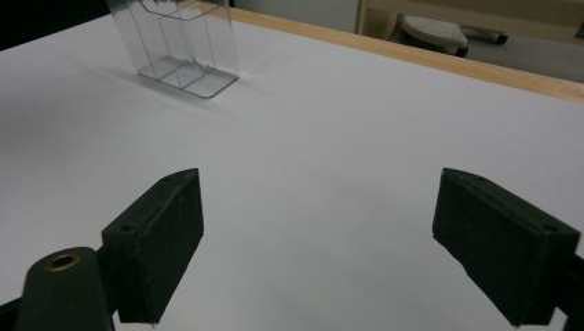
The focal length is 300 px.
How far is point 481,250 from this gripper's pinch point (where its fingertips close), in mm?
56

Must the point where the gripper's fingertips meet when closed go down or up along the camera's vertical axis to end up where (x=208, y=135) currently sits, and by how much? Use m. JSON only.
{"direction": "up", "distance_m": 0.035}

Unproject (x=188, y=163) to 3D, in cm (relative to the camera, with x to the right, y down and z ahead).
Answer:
(-9.0, -0.2, 26.2)

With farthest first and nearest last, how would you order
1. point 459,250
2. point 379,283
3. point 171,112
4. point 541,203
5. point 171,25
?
point 171,112 → point 171,25 → point 541,203 → point 379,283 → point 459,250

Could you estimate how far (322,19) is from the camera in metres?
1.468

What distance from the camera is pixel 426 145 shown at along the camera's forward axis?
0.271 m

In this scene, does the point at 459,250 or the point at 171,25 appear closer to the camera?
the point at 459,250

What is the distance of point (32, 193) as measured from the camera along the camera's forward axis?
0.789 feet

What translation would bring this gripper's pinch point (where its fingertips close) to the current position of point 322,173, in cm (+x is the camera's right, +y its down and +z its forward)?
(1.7, 0.0, 13.8)

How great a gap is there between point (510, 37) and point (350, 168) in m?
2.111

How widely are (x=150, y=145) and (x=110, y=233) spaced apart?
23.7 cm

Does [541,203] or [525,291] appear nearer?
[525,291]

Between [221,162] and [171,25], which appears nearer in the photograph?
[221,162]

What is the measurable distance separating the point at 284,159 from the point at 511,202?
0.198 m

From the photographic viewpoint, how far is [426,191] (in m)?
0.234

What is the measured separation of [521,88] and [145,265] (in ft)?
1.487

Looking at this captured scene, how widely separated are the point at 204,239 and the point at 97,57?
358mm

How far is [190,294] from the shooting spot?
0.182m

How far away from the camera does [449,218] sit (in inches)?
3.61

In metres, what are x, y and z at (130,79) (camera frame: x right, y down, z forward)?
(-0.200, -0.107, 0.370)

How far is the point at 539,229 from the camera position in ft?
0.209

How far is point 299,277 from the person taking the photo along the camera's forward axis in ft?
0.615

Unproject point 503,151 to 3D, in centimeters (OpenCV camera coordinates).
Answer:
(18.8, -1.3, 26.4)

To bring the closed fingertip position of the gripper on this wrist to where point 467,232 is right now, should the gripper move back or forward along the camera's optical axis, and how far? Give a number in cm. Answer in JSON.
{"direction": "back", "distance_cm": 2.8}

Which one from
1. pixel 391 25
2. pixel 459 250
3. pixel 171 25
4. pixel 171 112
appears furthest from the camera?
pixel 391 25

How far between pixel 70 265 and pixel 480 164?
0.282 metres

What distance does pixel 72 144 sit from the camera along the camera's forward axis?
0.931 feet
